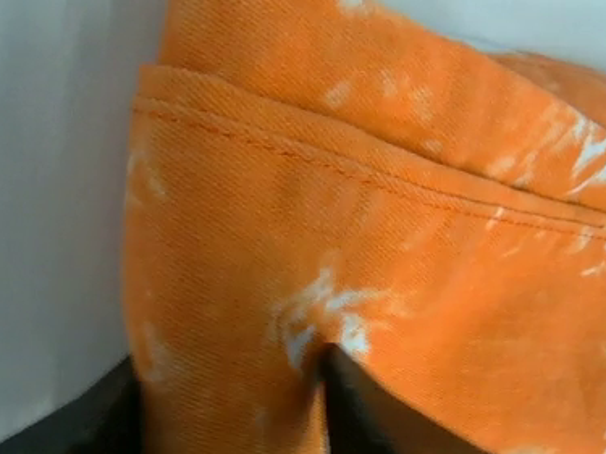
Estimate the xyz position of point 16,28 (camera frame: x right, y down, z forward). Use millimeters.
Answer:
(-57, -40, 125)

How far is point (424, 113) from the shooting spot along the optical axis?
0.505ft

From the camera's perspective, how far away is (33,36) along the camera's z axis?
4.99 inches

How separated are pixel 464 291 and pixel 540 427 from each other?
0.183 ft

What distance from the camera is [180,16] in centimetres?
12.8

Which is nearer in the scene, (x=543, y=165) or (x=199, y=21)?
(x=199, y=21)

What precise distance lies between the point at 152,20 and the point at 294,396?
0.288ft

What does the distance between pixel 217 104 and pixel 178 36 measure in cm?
1.6

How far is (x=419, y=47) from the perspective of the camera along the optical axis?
0.151m

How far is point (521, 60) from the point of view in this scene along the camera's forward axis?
0.188 metres

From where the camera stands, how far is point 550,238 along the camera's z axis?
19.0 centimetres

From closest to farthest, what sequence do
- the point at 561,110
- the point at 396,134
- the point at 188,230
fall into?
1. the point at 188,230
2. the point at 396,134
3. the point at 561,110

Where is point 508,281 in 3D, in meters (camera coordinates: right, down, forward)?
(0.058, 0.016, 0.187)

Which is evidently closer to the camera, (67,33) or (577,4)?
(67,33)

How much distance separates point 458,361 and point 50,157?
12.3 cm

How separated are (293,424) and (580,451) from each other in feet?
0.376

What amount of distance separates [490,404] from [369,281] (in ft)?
0.219

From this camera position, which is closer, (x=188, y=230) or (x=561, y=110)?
(x=188, y=230)

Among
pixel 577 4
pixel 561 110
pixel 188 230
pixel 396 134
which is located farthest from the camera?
pixel 577 4

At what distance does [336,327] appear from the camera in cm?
14.9

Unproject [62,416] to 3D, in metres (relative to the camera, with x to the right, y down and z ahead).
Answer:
(-0.038, 0.030, 0.095)

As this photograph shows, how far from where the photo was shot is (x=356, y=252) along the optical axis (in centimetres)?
14.9

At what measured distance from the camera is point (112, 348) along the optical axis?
146 mm
